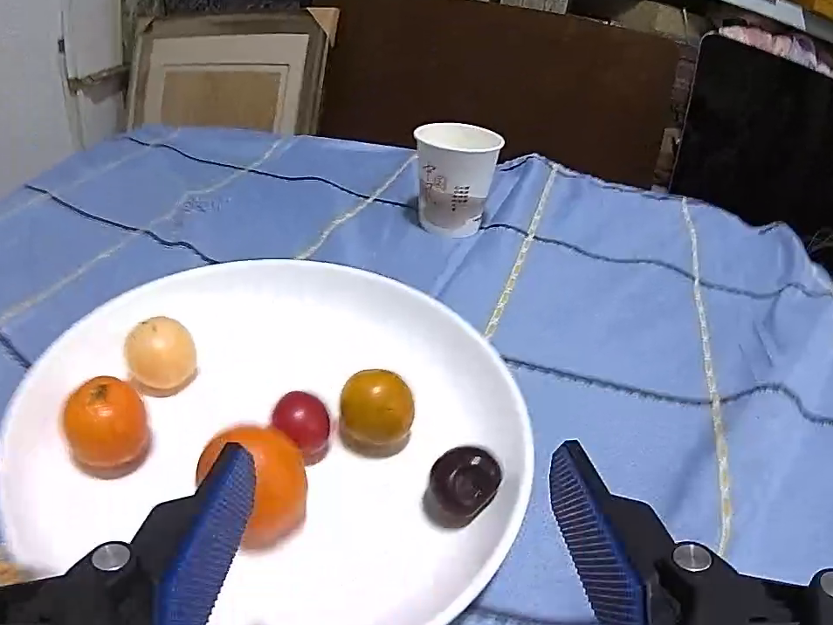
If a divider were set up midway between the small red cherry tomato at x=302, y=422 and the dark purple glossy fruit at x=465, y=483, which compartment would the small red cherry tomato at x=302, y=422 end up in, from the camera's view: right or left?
left

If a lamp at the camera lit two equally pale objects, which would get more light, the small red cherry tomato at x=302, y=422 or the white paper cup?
the small red cherry tomato

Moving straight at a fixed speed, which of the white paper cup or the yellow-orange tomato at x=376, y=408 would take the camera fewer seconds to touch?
the yellow-orange tomato

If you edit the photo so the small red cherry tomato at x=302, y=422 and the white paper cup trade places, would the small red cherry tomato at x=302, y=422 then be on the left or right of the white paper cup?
right

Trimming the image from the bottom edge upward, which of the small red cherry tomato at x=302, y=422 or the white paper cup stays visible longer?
the white paper cup

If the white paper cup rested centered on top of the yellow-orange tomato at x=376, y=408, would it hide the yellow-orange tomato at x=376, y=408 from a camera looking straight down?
yes

